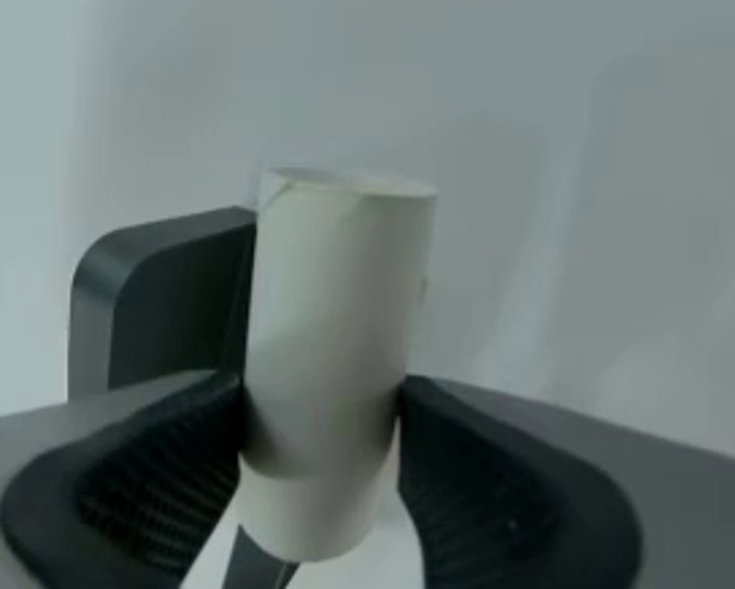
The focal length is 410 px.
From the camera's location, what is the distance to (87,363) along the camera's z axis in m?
0.126

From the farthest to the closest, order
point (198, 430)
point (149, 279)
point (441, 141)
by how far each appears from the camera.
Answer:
point (441, 141) → point (149, 279) → point (198, 430)

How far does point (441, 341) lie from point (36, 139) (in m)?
0.311

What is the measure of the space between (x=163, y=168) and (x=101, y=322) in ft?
0.416

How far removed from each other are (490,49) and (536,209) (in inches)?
2.86

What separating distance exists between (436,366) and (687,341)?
4.67 inches

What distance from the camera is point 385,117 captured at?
0.569 ft

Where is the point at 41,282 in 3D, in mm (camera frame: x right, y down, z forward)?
(-251, 5, 268)

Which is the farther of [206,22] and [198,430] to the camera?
[206,22]

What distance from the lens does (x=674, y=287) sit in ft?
0.551

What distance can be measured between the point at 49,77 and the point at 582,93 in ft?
1.108

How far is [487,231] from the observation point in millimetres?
179

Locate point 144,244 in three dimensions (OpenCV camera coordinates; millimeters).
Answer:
(-78, -15, 132)

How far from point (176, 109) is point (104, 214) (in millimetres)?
92

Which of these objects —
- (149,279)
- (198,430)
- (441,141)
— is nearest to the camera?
(198,430)

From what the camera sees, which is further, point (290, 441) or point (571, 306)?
point (571, 306)

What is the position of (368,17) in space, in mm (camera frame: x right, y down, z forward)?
(3, -126, 159)

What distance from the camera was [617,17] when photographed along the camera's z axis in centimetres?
13.6

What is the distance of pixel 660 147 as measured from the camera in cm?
15.0

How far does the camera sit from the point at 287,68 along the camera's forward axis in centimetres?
17.6

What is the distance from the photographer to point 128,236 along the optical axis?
0.134m

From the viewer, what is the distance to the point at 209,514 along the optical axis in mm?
99

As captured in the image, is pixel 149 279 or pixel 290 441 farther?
pixel 149 279
